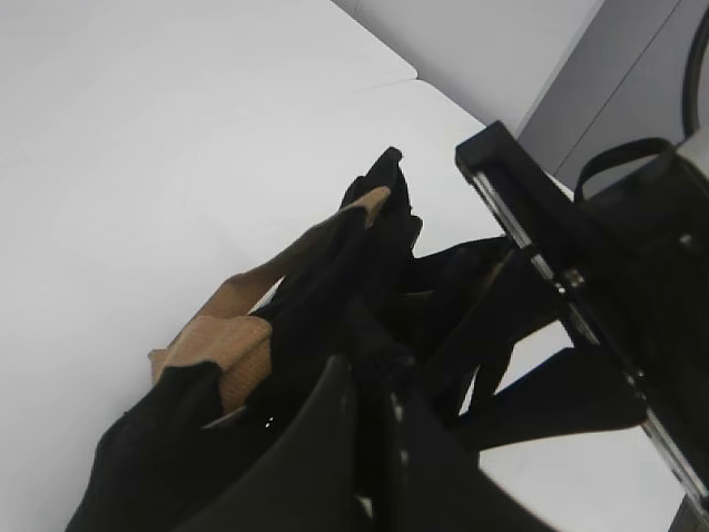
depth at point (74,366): 387 mm
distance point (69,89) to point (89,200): 182 mm
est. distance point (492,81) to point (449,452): 769 mm
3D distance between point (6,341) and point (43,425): 73 mm
